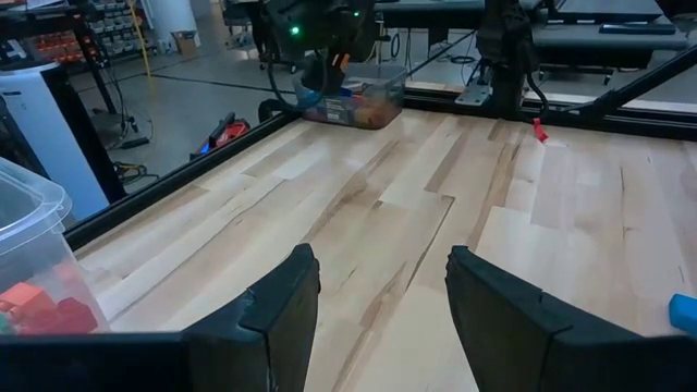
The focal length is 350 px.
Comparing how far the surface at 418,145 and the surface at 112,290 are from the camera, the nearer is the surface at 112,290.
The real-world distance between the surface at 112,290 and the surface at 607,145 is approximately 672 millimetres.
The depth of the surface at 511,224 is 389 millimetres.
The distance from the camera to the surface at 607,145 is 529 millimetres.
